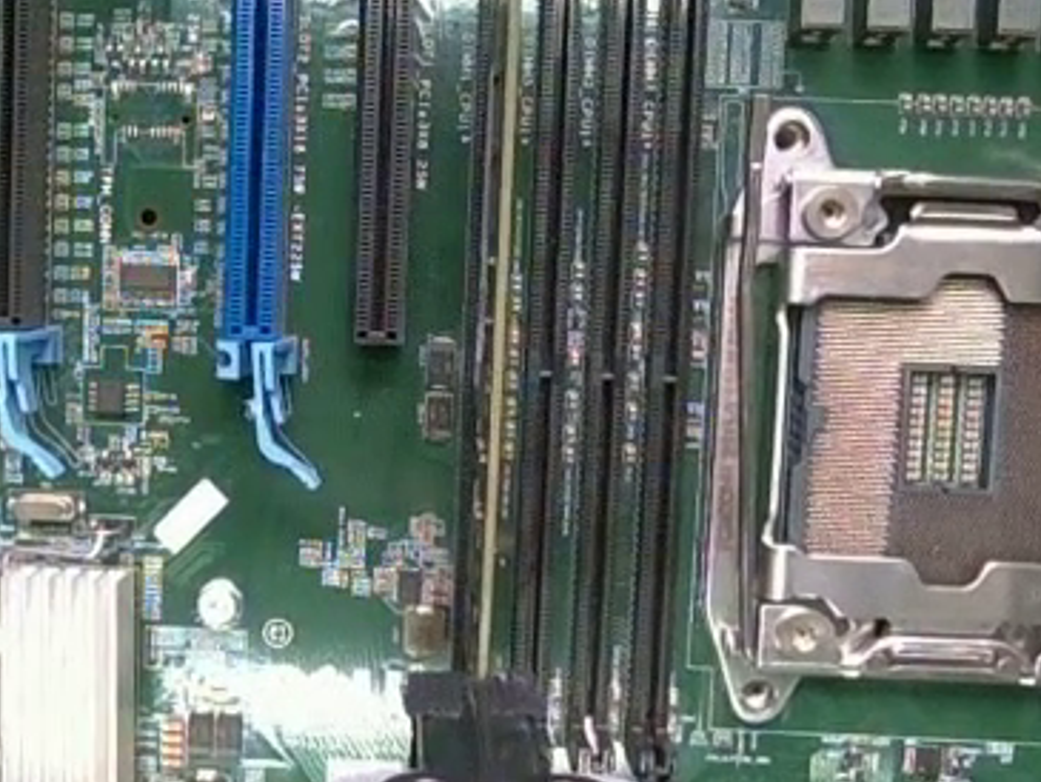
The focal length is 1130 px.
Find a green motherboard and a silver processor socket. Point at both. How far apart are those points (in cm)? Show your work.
Green motherboard: at (195, 181), depth ≈ 19.2 cm
Silver processor socket: at (954, 418), depth ≈ 18.8 cm
Offset in the image plane ≈ 13.5 cm
Depth offset = 19.2 - 18.8 = 0.4 cm
Straight-line distance = √(offset in the image plane² + depth offset²) = √(13.5² + 0.4²) = 13.5 cm
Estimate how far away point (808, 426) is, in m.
0.188
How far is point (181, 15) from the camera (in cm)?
19.0
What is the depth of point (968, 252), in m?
0.182
